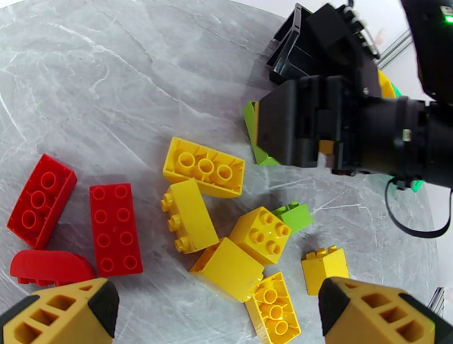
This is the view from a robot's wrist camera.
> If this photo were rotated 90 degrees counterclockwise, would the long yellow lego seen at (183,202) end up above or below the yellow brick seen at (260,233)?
below
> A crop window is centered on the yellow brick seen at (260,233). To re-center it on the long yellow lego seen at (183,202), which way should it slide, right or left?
left
